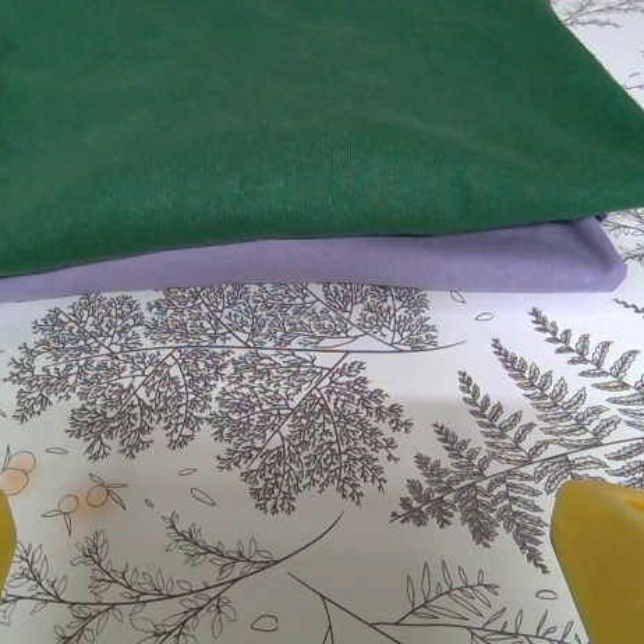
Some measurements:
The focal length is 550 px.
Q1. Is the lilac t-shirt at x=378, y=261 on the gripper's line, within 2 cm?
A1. No.

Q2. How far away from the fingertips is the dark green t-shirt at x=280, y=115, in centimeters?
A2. That's about 14.4 cm.

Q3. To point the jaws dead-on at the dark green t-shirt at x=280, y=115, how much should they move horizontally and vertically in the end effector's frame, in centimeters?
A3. You'd move 0.1 cm right and 5.0 cm up.

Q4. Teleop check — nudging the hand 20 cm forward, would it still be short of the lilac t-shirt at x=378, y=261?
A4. No.

